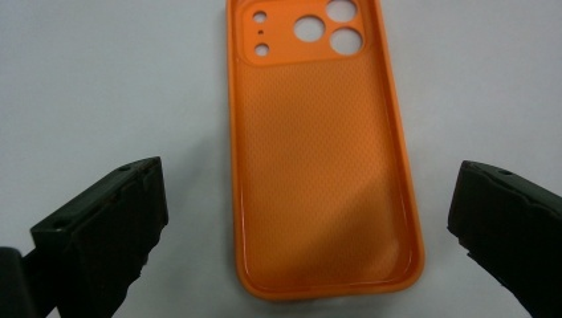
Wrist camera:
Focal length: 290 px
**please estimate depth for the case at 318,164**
5.2 in

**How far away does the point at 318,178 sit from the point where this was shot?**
5.1 in

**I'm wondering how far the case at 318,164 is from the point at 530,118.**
4.0 in

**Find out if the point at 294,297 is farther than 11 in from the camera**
No

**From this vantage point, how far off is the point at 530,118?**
5.2 in

